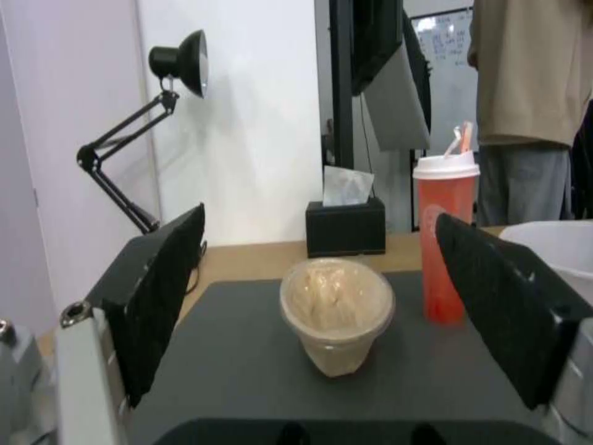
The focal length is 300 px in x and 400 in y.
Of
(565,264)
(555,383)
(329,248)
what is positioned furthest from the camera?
(329,248)

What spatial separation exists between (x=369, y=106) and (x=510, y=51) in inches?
41.09

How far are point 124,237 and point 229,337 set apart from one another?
26.64 inches

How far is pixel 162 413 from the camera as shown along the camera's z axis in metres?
0.338

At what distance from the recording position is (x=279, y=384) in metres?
0.372

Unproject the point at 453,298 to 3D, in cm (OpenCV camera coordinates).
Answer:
(23.4, 8.2, 43.9)

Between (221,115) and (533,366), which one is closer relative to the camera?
(533,366)

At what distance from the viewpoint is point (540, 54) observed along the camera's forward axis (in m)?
1.045

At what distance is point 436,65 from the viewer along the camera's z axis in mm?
2763

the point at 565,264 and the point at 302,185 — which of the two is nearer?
the point at 565,264

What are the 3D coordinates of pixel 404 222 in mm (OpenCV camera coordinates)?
(1107, -12, 3004)

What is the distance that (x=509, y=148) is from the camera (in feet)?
3.872

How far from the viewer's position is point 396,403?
13.01 inches

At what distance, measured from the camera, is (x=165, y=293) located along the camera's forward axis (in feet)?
0.311

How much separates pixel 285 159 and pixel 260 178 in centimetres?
9.0

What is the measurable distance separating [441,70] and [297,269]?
2.882 meters

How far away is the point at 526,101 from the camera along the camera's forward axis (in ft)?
3.524

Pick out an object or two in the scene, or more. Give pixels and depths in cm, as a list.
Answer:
- tan bowl [336, 312]: 45.9 cm
